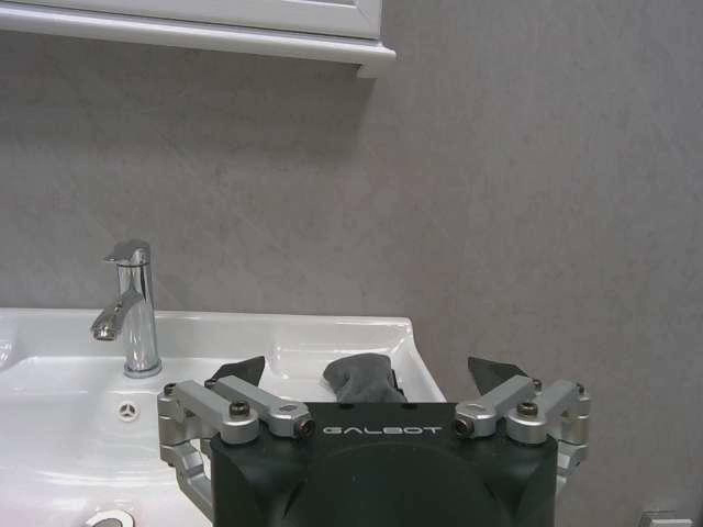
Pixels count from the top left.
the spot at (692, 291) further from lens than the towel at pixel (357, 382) yes
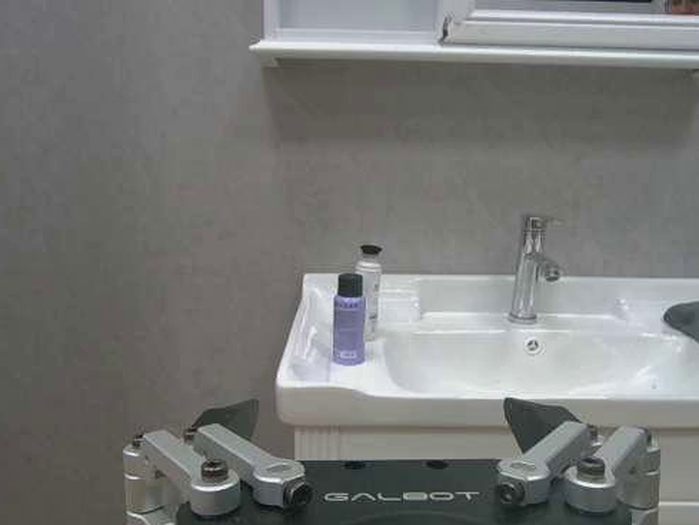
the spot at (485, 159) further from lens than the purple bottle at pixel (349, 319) yes
